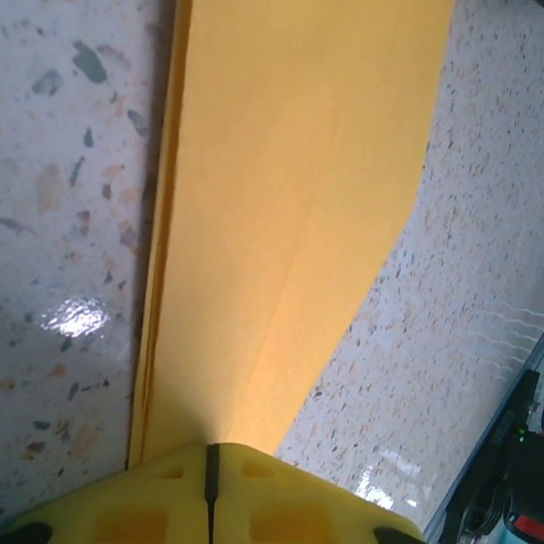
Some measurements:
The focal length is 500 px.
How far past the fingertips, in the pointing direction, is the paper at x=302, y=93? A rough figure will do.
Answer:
The paper at x=302, y=93: 25 millimetres.
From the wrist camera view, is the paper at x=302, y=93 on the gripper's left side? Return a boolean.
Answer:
false
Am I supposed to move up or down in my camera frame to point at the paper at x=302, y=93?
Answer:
That's a move up.
